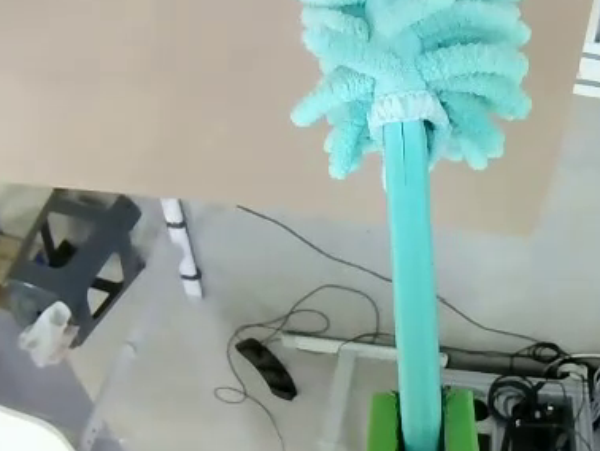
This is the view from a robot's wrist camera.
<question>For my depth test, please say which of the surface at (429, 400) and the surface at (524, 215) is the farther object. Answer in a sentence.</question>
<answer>Comparing how far the surface at (429, 400) and the surface at (524, 215) are from the camera, the farther is the surface at (524, 215).</answer>
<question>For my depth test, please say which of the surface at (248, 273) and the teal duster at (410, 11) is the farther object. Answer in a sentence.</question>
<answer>Comparing how far the surface at (248, 273) and the teal duster at (410, 11) are from the camera, the farther is the surface at (248, 273).</answer>
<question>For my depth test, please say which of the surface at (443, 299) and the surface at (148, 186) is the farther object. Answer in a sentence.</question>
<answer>Comparing how far the surface at (443, 299) and the surface at (148, 186) are from the camera, the farther is the surface at (443, 299).</answer>
